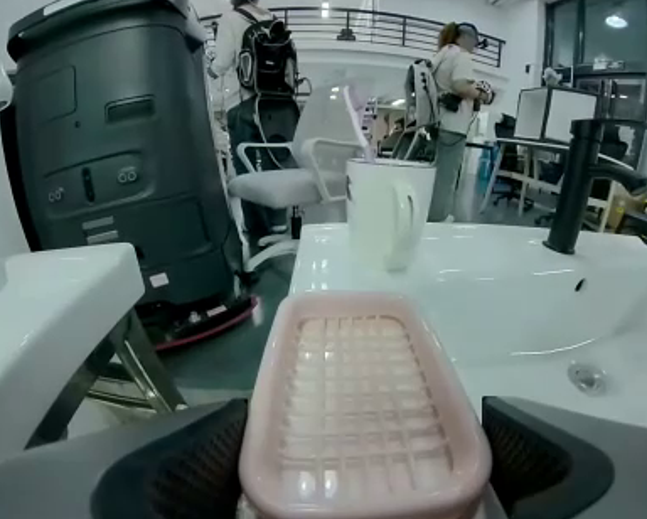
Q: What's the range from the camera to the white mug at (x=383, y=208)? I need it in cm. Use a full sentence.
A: Measured from the camera, the white mug at (x=383, y=208) is 19cm away.
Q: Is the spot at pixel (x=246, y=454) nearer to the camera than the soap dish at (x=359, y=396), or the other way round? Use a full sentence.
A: Measured from the camera, the closer of the soap dish at (x=359, y=396) and the spot at pixel (x=246, y=454) is the spot at pixel (x=246, y=454).
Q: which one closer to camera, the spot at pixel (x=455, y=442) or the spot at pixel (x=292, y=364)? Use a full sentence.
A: In the depth comparison of the spot at pixel (x=455, y=442) and the spot at pixel (x=292, y=364), the closer one is the spot at pixel (x=455, y=442).
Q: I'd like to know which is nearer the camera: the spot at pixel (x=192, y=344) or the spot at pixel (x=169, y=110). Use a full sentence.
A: Of the spot at pixel (x=192, y=344) and the spot at pixel (x=169, y=110), nearest the camera position is the spot at pixel (x=169, y=110).
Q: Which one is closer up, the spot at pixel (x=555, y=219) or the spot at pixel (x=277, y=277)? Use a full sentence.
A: The nearer to the camera, of the spot at pixel (x=555, y=219) and the spot at pixel (x=277, y=277), is the spot at pixel (x=555, y=219).
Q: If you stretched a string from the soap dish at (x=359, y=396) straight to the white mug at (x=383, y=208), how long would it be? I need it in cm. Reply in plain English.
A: Straight-line distance, the soap dish at (x=359, y=396) to the white mug at (x=383, y=208): 14cm.
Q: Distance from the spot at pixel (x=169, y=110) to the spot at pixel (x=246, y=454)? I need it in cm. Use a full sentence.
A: In the real scene, the spot at pixel (x=246, y=454) and the spot at pixel (x=169, y=110) are separated by 77cm, point to point.
